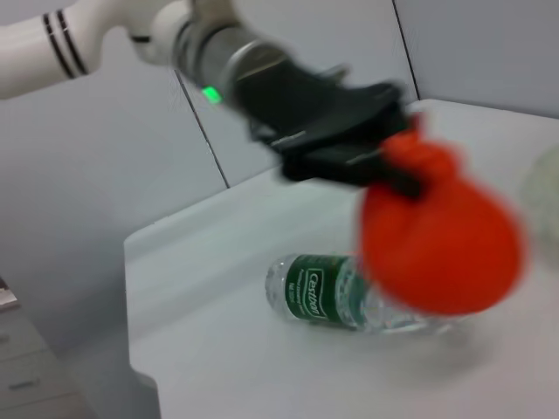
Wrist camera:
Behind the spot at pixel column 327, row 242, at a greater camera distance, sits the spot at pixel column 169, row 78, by 0.225 m.
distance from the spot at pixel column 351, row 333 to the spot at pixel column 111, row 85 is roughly 0.576 m
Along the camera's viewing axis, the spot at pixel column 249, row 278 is 0.614 m out.
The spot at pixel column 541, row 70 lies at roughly 0.693 m from the camera.
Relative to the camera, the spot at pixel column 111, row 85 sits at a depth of 0.825 m.
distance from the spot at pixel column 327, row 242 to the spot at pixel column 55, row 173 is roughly 0.471 m
